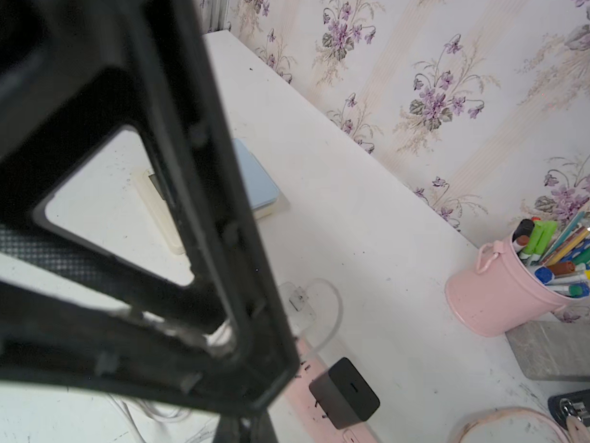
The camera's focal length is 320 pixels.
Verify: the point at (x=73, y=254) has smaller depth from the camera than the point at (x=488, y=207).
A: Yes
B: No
A
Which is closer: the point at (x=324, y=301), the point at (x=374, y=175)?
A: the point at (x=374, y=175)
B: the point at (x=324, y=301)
B
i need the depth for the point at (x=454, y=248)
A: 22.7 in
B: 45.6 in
A
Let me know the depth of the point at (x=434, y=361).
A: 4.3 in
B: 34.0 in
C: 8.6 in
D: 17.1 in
D
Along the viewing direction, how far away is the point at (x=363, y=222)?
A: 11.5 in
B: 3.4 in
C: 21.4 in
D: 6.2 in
C
